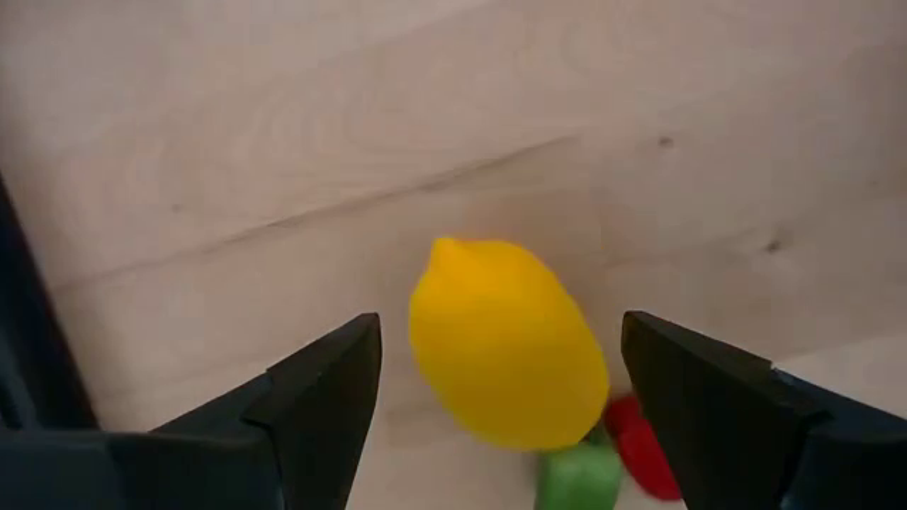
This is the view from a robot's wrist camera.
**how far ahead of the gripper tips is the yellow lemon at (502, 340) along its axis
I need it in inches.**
0.3

